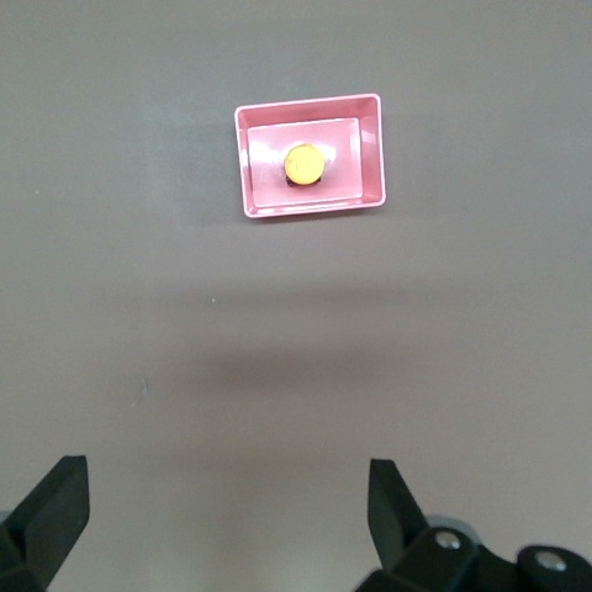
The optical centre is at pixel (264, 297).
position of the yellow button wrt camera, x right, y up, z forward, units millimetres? (38, 130, 461)
